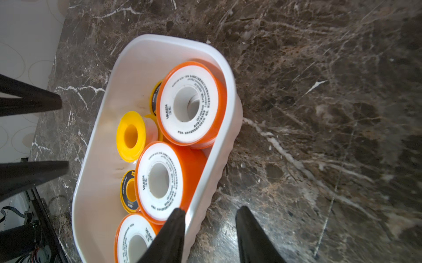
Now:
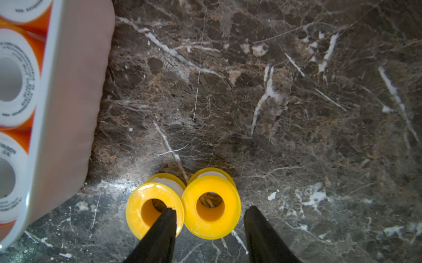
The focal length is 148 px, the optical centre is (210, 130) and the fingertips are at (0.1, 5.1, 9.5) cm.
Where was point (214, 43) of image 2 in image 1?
[365, 169]
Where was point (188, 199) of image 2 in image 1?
out of view
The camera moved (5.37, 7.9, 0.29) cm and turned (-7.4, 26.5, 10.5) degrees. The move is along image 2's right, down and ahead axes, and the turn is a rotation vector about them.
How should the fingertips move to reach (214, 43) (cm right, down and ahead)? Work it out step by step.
Same point in image 1: (365, 169)
Lens distortion: small, but non-square pixels can throw off triangulation
Depth by eye: about 15.6 cm
Right of the camera: about 0.5 cm
Down from the camera: about -8.6 cm
Offset = (right, down, depth) - fingertips = (0.5, -8.6, 15.6) - (0.1, 5.1, 9.5) = (0.4, -13.7, 6.1) cm
Is that point where the fingertips would close? no
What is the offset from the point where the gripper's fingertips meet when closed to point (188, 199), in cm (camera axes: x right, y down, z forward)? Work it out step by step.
Same point in image 1: out of view, so can't triangulate
Depth by eye: about 14.1 cm
Right of the camera: about -2.1 cm
Down from the camera: about 6.1 cm
Offset = (right, down, depth) - fingertips = (-2.1, 6.1, 14.1) - (0.1, 5.1, 9.5) = (-2.2, 1.0, 4.6) cm
Is that point where the fingertips would close? no
